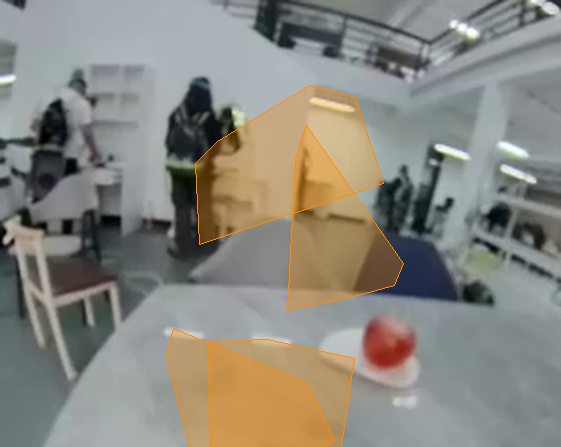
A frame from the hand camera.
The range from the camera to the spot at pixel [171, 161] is 302 centimetres.
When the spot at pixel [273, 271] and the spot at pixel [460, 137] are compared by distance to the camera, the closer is the spot at pixel [273, 271].
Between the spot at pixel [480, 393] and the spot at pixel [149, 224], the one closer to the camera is the spot at pixel [480, 393].
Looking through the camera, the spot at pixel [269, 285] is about 105 centimetres away.
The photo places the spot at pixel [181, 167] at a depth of 299 centimetres.
